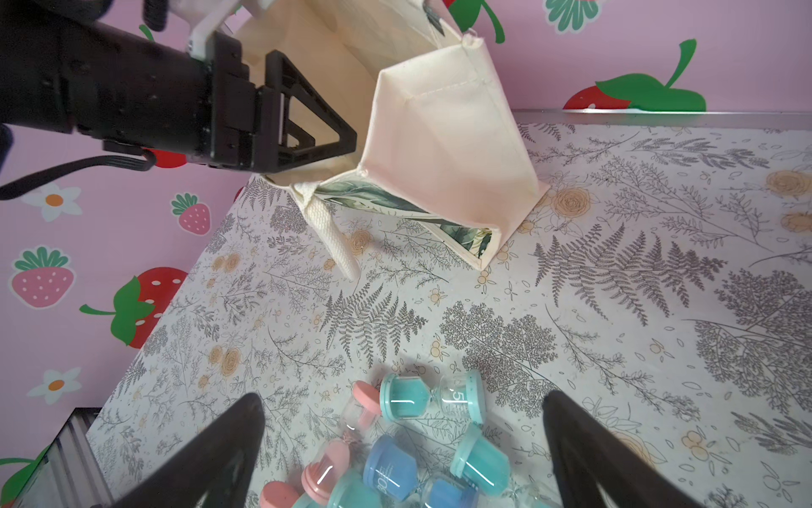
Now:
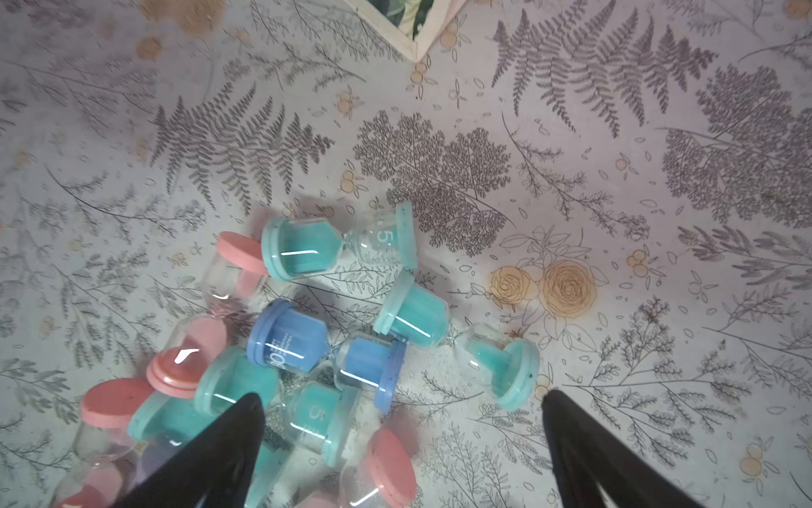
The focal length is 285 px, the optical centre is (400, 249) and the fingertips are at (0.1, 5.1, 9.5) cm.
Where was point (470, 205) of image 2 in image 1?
[526, 374]
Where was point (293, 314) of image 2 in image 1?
[394, 449]
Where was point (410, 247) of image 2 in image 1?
[476, 406]
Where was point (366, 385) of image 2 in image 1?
out of view
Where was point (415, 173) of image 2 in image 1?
[482, 346]
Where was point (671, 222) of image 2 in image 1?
[722, 406]
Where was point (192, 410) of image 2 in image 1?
out of view
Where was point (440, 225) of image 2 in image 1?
[503, 388]
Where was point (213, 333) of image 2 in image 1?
[341, 455]
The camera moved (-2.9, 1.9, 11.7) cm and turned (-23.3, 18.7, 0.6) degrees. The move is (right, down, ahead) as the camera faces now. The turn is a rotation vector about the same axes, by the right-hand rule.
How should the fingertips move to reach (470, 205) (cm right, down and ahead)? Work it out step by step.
Match in image 1: (526, 374)
Lens distortion: small
With the camera's turn undone = (526, 374) rotated by (23.3, -18.7, -0.6) degrees = (420, 245)
Disparity in x = 420 − 470 = -50 px
Pixels from centre = 420 − 400 = 20 px
Depth = (focal length × move right − pixels from centre × move ahead) / disparity = (285 × (-2.9) − 20 × 11.7) / (-50) = (-826.5 − 234) / (-50) = -1060.5 / (-50) = 21.2 cm
Right of the camera ≈ 5.2 cm
Down from the camera ≈ -3.0 cm
From the fingertips = (right, down, depth) − fingertips = (5.2, -3.0, 21.2) − (0.1, 5.1, 9.5) = (5.1, -8.1, 11.7) cm
If I closed now, would that point be between the fingertips? no
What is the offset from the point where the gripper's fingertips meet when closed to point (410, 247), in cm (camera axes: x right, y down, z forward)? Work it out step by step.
Match in image 1: (476, 406)
Lens distortion: small
With the camera's turn undone = (476, 406) rotated by (23.3, -18.7, -0.6) degrees = (378, 273)
Disparity in x = 378 − 410 = -32 px
Pixels from centre = 378 − 400 = -22 px
Depth = (focal length × move right − pixels from centre × move ahead) / disparity = (285 × (-2.9) − (-22) × 11.7) / (-32) = (-826.5 − (-257.4)) / (-32) = -569.1 / (-32) = 17.8 cm
Right of the camera = (x − centre x) × depth / focal length = (410 − 400) × 17.8 / 285 = 0.6 cm
Down from the camera = (y − centre y) × depth / focal length = (247 − 249) × 17.8 / 285 = -0.1 cm
From the fingertips = (right, down, depth) − fingertips = (0.6, -0.1, 17.8) − (0.1, 5.1, 9.5) = (0.5, -5.2, 8.3) cm
If I closed now, would that point be between the fingertips? no
